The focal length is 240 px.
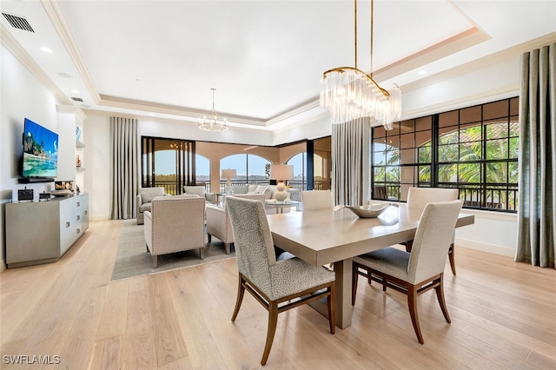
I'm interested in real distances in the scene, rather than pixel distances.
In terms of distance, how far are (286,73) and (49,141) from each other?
3823 millimetres

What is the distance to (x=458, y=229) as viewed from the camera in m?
3.69

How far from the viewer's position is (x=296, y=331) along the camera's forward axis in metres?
1.70

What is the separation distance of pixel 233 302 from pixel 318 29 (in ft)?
10.0

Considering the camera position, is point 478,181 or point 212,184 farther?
point 212,184

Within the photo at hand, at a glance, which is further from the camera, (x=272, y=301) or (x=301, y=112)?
(x=301, y=112)

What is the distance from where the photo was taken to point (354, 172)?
200 inches

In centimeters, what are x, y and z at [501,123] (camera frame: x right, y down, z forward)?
(316, -87, 339)

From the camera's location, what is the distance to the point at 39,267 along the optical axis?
112 inches

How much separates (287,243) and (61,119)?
529 centimetres

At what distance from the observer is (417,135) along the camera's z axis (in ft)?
14.0

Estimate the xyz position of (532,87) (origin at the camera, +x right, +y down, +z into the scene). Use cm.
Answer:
(304, -117, 287)

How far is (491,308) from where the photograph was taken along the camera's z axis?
1950mm

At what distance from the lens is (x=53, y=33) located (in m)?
2.55

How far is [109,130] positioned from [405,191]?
688cm

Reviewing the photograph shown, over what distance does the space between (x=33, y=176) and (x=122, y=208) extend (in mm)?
2941

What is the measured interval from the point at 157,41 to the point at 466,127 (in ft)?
15.1

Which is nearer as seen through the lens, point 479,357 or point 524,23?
point 479,357

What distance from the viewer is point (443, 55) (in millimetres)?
3059

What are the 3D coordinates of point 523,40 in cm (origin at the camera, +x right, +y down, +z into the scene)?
(283, -167, 276)

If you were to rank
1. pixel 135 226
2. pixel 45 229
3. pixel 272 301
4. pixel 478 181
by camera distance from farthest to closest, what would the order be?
pixel 135 226 → pixel 478 181 → pixel 45 229 → pixel 272 301

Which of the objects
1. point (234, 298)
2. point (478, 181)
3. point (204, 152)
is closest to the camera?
point (234, 298)

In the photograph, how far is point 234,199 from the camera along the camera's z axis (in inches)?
59.6
